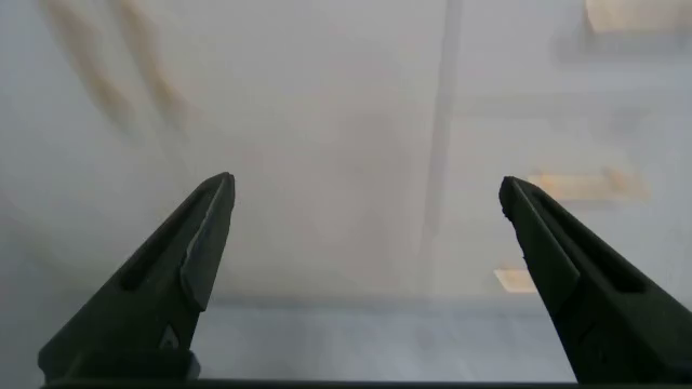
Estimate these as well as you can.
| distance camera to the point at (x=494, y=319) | 31in |
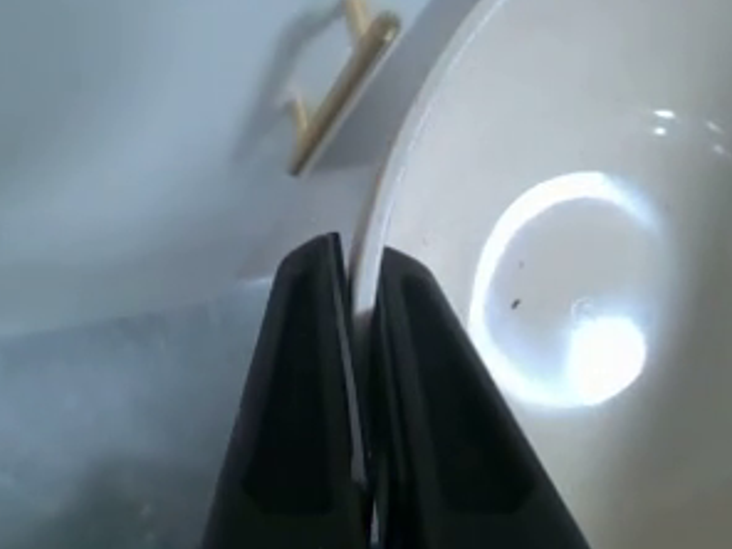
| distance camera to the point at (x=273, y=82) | 15in |
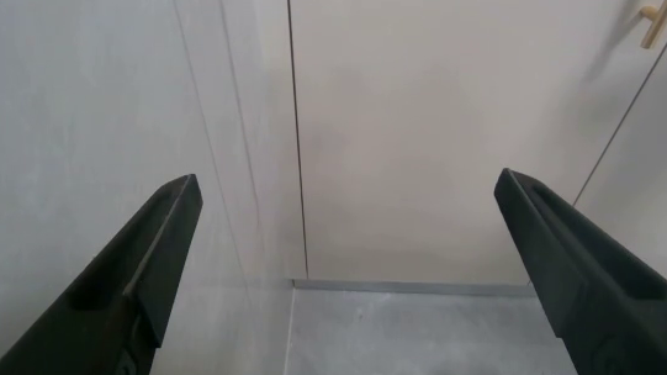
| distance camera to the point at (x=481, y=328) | 31in |
